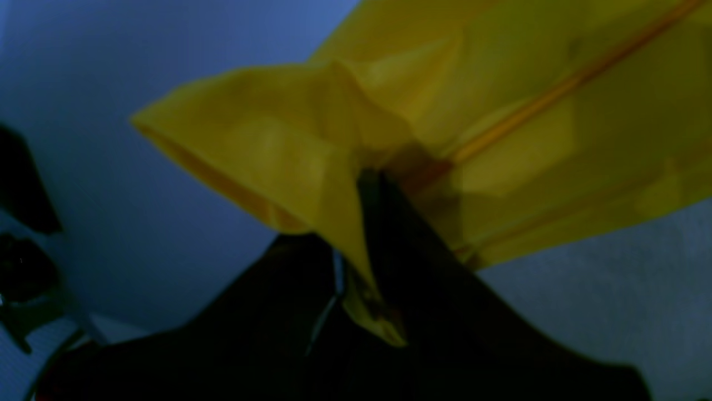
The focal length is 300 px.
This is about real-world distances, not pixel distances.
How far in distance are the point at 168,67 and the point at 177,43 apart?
20mm

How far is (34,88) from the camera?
25.6cm

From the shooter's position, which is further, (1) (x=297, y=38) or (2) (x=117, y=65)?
(2) (x=117, y=65)

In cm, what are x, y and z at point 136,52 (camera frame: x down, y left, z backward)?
(-9.5, 14.1, -18.6)

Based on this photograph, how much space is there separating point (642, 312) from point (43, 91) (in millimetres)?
451

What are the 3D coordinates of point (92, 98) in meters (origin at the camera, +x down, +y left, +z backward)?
(-0.081, 0.210, -0.231)

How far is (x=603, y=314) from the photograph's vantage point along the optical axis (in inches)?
6.21

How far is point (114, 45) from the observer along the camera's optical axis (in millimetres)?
191

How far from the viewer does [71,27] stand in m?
0.20

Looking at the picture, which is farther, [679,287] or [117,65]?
[117,65]

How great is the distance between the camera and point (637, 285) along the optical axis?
5.60 inches

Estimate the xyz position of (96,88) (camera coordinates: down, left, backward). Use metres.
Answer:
(-0.086, 0.198, -0.223)

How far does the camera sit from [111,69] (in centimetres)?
20.5

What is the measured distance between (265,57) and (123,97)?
13.8cm

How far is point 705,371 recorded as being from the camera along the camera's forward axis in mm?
153

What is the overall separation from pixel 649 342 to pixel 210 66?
28.3 centimetres

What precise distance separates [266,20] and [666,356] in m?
0.27

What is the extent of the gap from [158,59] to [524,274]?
0.25 metres

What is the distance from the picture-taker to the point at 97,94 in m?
0.23

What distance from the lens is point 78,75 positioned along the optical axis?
0.729 feet
